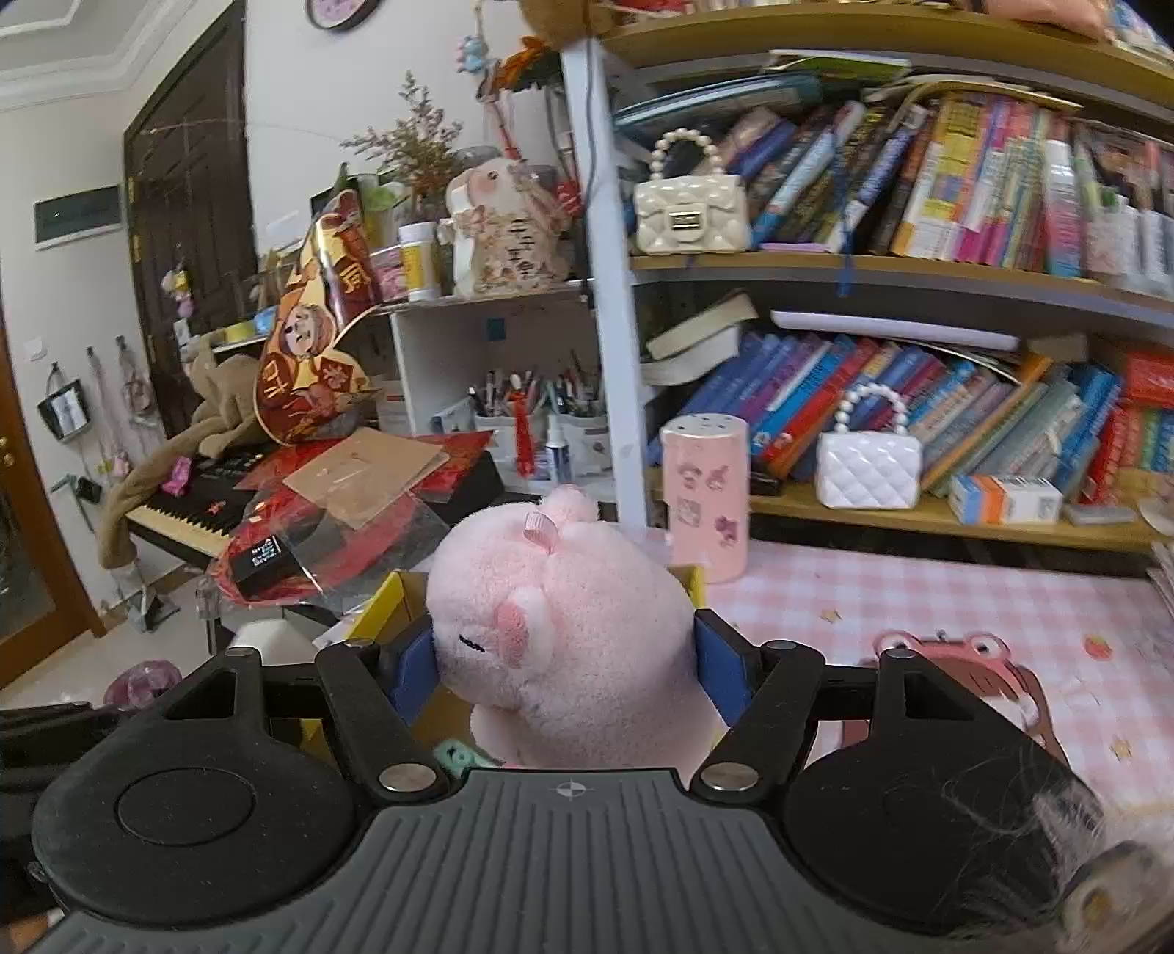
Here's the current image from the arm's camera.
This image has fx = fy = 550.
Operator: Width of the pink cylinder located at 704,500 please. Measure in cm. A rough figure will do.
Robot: 9 centimeters
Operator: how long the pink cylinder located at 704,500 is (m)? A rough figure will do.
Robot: 0.18 meters
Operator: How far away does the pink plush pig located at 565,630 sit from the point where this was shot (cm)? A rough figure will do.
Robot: 11 centimeters
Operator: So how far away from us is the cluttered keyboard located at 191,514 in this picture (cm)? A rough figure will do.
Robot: 87 centimeters
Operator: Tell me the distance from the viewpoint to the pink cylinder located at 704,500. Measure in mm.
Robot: 522 millimeters
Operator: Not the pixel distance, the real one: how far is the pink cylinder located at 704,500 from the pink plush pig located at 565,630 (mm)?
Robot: 435 millimeters
